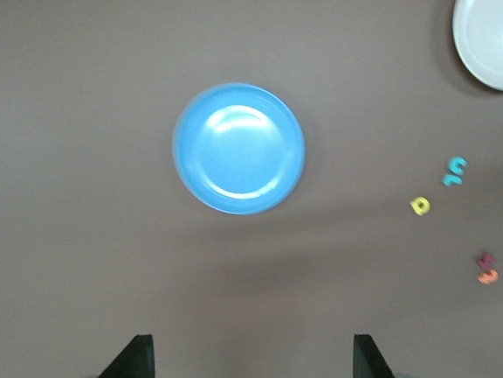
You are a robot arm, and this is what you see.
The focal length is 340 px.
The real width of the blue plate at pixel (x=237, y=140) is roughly 20cm.
